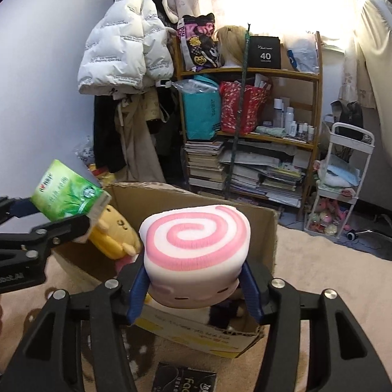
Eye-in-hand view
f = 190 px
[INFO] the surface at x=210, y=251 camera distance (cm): 9.0
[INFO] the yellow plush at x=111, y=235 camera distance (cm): 19.2
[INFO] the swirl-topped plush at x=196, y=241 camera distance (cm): 9.6
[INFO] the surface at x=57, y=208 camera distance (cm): 12.9
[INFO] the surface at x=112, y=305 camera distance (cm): 6.0
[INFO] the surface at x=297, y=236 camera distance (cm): 29.8
